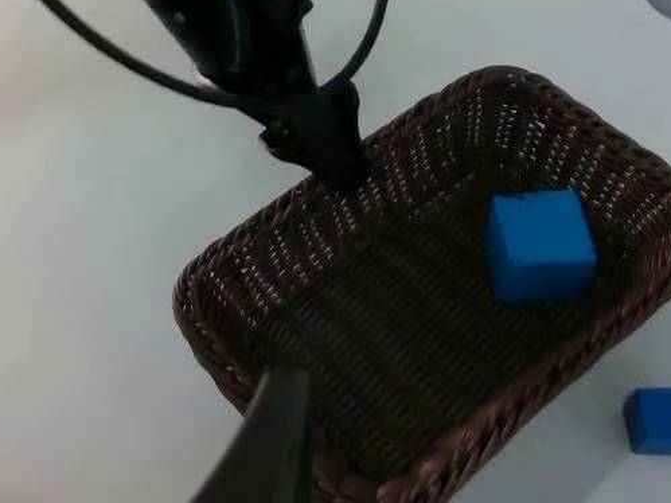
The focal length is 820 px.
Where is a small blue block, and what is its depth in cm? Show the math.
Pixel: (658, 414)
Endpoints: (659, 389), (663, 455)
Span in the image = sqrt((663 - 659)^2 + (455 - 389)^2) = 66 px
Actual span ≈ 3.8 cm
Depth = focal length * actual span / span in the image = 820 * 3.8 / 66 = 47.2 cm
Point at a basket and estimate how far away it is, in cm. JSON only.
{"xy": [362, 291], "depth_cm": 53.2}
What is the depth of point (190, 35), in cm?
39.9
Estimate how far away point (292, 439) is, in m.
0.09
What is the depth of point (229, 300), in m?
0.50
